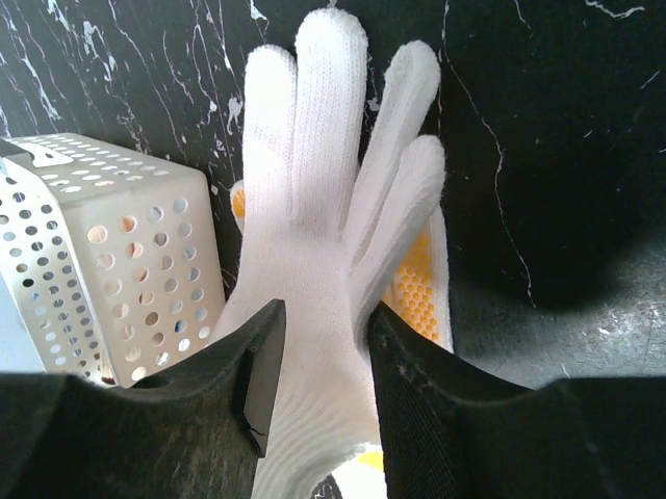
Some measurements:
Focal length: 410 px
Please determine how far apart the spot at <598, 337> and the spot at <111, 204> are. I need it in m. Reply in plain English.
Straight-line distance, the spot at <598, 337> to the spot at <111, 204>: 0.210m.
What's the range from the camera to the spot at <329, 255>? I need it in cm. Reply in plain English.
The range from the camera to the spot at <329, 255> is 17.8cm.
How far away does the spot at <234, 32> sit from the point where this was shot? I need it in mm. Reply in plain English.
The spot at <234, 32> is at a depth of 187mm.
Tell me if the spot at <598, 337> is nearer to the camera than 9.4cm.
Nope.
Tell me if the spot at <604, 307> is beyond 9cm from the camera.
Yep.
